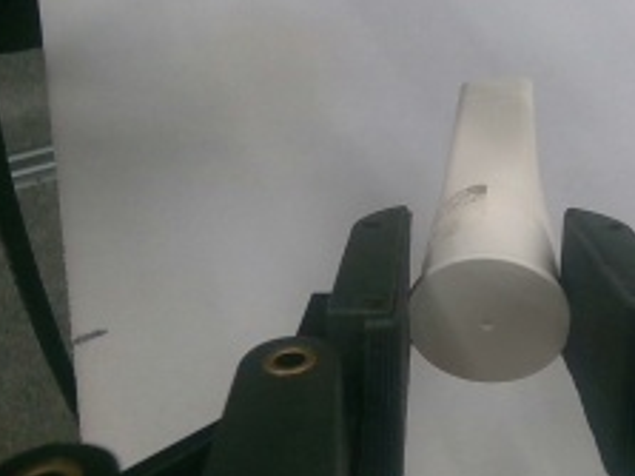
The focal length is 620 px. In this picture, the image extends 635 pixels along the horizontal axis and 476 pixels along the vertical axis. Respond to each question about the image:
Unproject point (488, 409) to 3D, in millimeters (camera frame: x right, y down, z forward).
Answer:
(44, 45, 157)

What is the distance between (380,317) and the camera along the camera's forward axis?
7.1 cm

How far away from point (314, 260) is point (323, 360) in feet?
0.40

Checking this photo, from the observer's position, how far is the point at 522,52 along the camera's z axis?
236 mm

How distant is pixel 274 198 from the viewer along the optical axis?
204 millimetres

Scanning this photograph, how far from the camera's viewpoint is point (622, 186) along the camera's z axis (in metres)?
0.19

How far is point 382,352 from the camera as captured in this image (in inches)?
2.77

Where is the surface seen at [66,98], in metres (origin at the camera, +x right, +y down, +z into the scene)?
(-0.089, -0.051, 0.239)

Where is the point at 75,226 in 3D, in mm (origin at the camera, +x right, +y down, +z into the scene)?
(-73, -4, 205)

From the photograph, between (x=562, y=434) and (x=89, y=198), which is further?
(x=89, y=198)

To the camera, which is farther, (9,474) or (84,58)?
(84,58)

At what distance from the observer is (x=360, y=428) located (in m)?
0.07

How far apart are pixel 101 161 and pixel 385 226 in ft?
0.50

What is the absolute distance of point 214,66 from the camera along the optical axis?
0.24 metres

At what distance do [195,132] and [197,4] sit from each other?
76 millimetres

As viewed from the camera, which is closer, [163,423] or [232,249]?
[163,423]

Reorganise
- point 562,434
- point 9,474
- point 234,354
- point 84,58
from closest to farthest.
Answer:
point 9,474
point 562,434
point 234,354
point 84,58

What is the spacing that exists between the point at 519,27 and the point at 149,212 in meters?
0.16

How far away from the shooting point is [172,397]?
16.9cm

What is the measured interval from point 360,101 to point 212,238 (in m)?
0.07

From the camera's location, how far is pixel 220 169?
213mm

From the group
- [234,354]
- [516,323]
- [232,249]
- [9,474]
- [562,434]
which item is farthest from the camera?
[232,249]

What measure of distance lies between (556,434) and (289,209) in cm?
10.4
